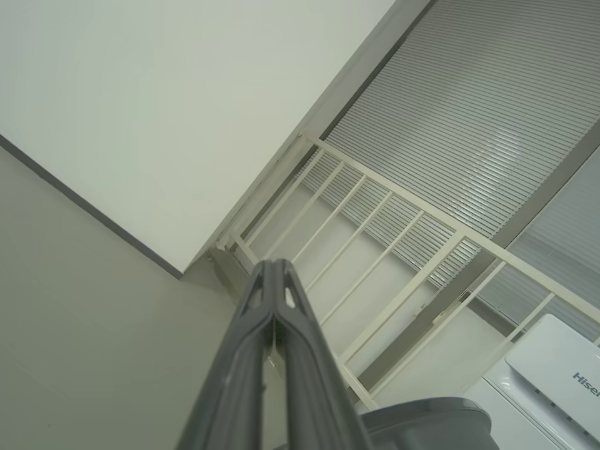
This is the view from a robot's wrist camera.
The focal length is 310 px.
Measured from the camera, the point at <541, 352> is 0.418 m away.
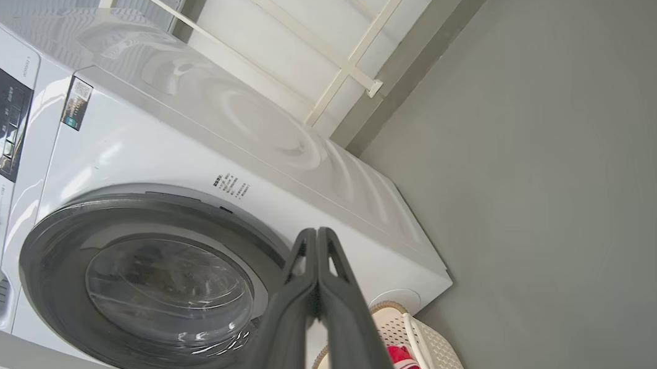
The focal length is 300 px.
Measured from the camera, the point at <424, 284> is 0.551 m away.
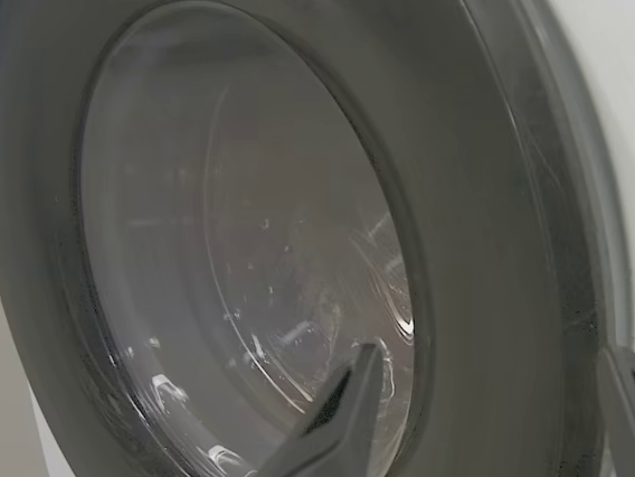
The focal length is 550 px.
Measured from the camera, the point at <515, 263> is 0.167 m away.
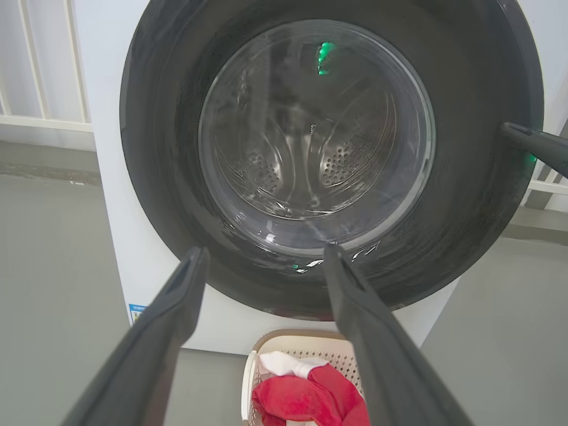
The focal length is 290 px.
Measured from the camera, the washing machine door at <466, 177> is 0.373 m away.
